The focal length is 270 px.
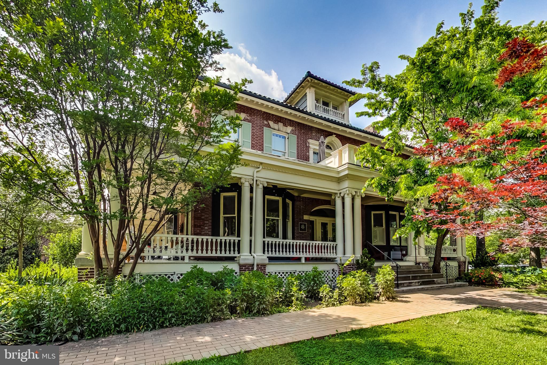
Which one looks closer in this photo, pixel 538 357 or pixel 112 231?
pixel 538 357

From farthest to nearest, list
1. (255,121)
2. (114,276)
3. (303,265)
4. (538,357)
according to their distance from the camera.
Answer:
(255,121)
(303,265)
(114,276)
(538,357)

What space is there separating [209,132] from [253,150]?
2.75 m

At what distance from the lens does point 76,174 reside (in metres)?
6.18

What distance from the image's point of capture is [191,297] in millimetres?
6062

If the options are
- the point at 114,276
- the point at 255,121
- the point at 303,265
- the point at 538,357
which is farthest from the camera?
the point at 255,121

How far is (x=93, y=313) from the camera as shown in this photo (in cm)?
510

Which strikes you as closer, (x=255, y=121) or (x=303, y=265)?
(x=303, y=265)

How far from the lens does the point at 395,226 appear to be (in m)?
14.9

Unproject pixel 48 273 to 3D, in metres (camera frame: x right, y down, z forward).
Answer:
(-8.04, 3.25, 9.59)

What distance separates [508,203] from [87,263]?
1030cm

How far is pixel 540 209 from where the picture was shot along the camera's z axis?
4828 mm

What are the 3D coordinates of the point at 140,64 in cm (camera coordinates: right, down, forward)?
(-275, -244, 556)

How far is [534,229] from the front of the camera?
5199 millimetres

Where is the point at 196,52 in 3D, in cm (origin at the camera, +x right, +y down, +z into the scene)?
(-187, -318, 657)

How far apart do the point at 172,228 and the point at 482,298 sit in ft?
42.2

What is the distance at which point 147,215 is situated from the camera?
1309 centimetres

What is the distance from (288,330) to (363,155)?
675cm

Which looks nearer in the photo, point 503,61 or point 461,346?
point 461,346

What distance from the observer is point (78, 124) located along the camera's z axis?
18.8ft

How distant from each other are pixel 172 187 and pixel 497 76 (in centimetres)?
907

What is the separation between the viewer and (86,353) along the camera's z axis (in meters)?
4.29

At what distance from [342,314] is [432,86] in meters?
7.07
